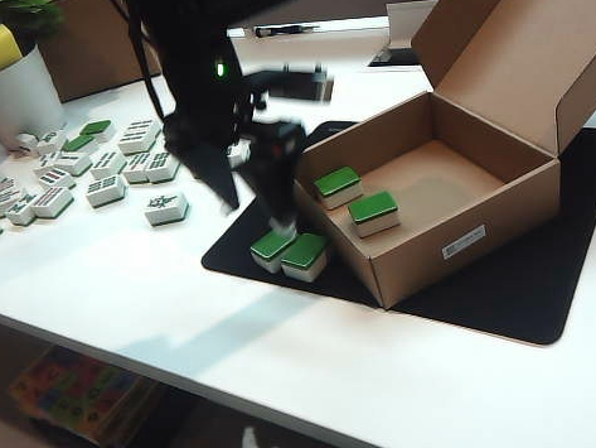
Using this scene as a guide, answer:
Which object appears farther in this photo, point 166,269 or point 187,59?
point 166,269

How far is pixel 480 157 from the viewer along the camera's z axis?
0.59 meters

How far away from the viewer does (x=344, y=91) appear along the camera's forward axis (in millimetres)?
834

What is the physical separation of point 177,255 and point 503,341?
1.189 ft

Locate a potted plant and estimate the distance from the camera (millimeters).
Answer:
(14, 97), 946 millimeters

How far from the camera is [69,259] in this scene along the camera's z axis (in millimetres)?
695

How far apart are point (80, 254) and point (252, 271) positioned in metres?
0.25

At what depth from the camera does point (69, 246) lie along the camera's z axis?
0.72 m

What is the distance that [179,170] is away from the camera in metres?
0.79

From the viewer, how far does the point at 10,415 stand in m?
1.54

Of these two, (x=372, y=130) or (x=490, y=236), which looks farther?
(x=372, y=130)

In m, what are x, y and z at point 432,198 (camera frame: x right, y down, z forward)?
(0.137, -0.026, 0.580)

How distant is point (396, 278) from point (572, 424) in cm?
16.2

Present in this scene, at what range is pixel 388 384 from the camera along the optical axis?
0.43 meters

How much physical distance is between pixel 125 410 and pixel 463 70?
1.03 metres

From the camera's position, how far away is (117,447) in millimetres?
1244

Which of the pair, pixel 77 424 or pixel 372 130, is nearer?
pixel 372 130

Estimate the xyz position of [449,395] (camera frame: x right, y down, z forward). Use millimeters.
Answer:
(109, 124, 407)
